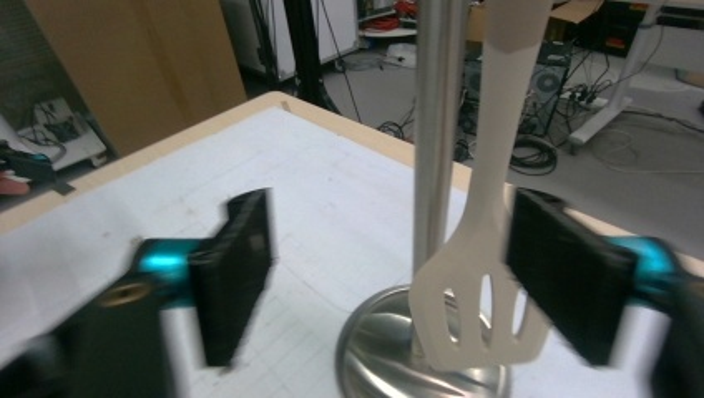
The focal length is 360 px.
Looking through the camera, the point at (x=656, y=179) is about one hundred thirty-eight centimetres away.
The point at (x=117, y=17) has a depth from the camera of one hundred fifty-four centimetres.
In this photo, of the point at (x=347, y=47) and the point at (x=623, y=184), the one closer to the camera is the point at (x=623, y=184).
